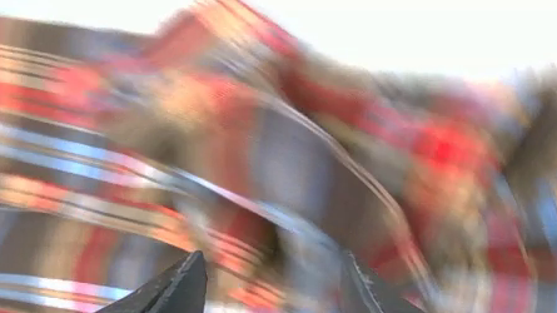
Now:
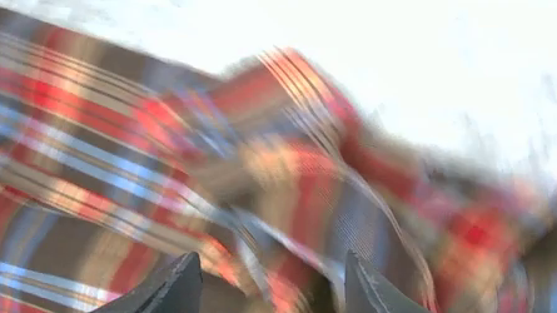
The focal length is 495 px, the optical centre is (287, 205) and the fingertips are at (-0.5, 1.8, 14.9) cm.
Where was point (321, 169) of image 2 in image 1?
[239, 101]
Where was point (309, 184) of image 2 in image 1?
[232, 121]
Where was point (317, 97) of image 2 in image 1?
[253, 35]
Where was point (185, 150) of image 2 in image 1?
[105, 112]
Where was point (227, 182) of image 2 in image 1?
[145, 136]
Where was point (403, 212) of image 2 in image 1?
[357, 140]
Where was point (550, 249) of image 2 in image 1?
[529, 152]
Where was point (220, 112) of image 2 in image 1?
[154, 69]
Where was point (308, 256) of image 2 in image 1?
[249, 203]
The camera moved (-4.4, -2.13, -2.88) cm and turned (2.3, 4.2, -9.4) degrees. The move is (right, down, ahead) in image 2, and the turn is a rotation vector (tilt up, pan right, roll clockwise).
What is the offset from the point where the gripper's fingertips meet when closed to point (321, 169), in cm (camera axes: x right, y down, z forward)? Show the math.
Match in image 1: (239, 101)
Lens distortion: small
With the camera's turn undone = (239, 101) rotated by (-2.3, -4.2, 9.4) degrees = (219, 111)
Disparity in x = 219 - 321 = -102 px
Pixels from centre = 219 - 287 = -68 px
Depth = (focal length · move right - pixels from centre · move ahead) / disparity = (495 · (-4.4) - (-68) · (-2.88)) / (-102) = (-2178 - 195.84) / (-102) = -2373.84 / (-102) = 23.3 cm
Right of the camera = (x - centre x) · depth / focal length = (321 - 287) · 23.3 / 495 = 1.6 cm
Down from the camera = (y - centre y) · depth / focal length = (169 - 205) · 23.3 / 495 = -1.7 cm
Offset = (right, down, depth) - fingertips = (1.6, -1.7, 23.3) - (-0.5, 1.8, 14.9) = (2.1, -3.5, 8.4) cm
Would the fingertips close on that exact spot? no
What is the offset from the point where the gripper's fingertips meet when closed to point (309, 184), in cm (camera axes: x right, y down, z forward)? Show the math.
Match in image 1: (232, 121)
Lens distortion: small
With the camera's turn undone = (232, 121) rotated by (-2.3, -4.2, 9.4) degrees = (208, 130)
Disparity in x = 208 - 309 = -101 px
Pixels from centre = 208 - 287 = -79 px
Depth = (focal length · move right - pixels from centre · move ahead) / disparity = (495 · (-4.4) - (-79) · (-2.88)) / (-101) = (-2178 - 227.52) / (-101) = -2405.52 / (-101) = 23.8 cm
Right of the camera = (x - centre x) · depth / focal length = (309 - 287) · 23.8 / 495 = 1.1 cm
Down from the camera = (y - centre y) · depth / focal length = (184 - 205) · 23.8 / 495 = -1.0 cm
Offset = (right, down, depth) - fingertips = (1.1, -1.0, 23.8) - (-0.5, 1.8, 14.9) = (1.6, -2.8, 8.9) cm
Would the fingertips close on that exact spot? no
